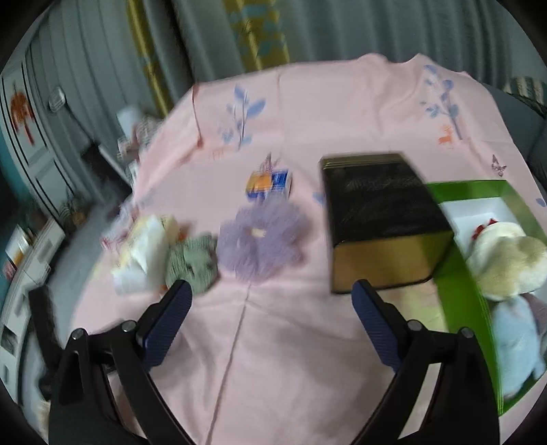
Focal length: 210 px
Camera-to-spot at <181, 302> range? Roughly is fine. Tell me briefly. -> Maybe 0.09m.
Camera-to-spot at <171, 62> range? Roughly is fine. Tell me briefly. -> Maybe 0.73m.
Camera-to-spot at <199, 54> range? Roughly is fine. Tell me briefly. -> Maybe 0.71m.
